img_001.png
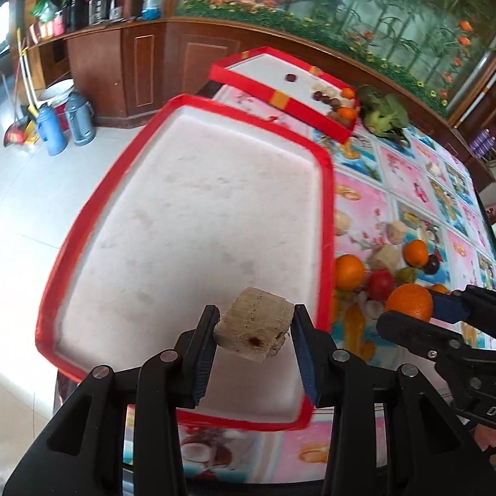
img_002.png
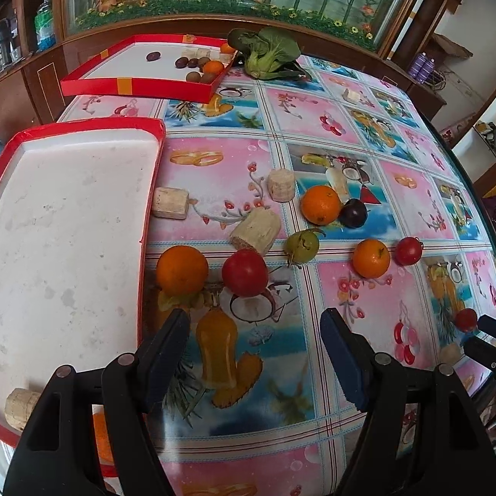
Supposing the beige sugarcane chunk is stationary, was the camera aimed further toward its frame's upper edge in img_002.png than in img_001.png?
No.
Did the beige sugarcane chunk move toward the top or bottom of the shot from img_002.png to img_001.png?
Bottom.
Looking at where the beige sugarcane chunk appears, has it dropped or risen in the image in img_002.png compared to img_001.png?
Risen.
